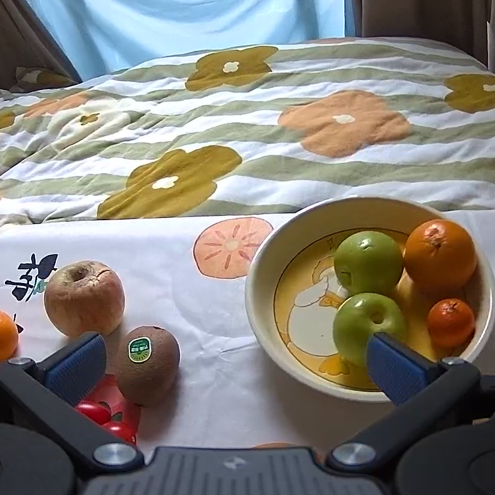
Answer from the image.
### Is a left pan the correct fix for the brownish apple being off-centre?
yes

### If the robot shifts sideways to the camera's left, does it go away from or toward the brown kiwi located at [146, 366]?
toward

